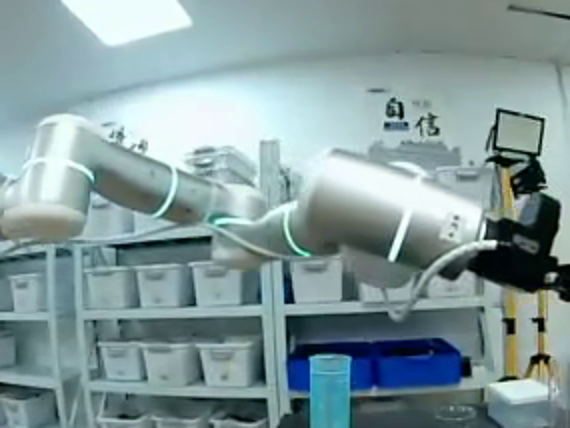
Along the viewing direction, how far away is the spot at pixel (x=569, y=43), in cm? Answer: 229.7 centimetres
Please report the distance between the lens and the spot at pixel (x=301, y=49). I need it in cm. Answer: 281.4 centimetres
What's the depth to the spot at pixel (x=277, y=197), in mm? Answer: 2155 millimetres
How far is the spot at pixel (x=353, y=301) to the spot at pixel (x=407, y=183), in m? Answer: 1.680 metres
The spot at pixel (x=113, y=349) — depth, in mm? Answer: 2244 millimetres
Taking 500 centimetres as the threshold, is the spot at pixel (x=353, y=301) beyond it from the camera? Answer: no
